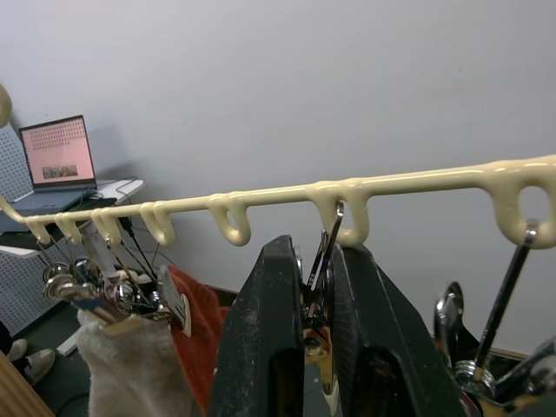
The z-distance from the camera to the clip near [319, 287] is 0.093 meters.
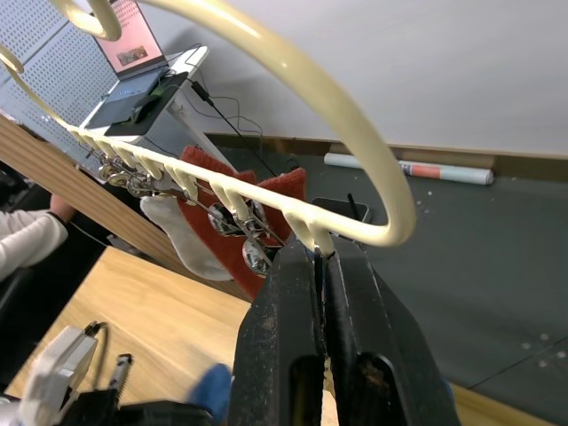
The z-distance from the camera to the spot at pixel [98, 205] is 0.520 meters.
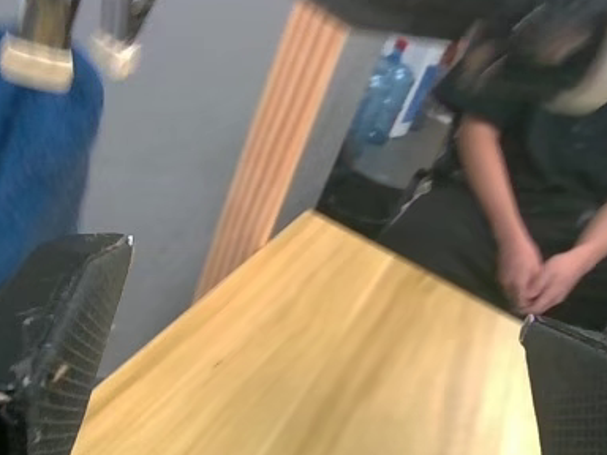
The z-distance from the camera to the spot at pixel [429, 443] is 0.360 meters.
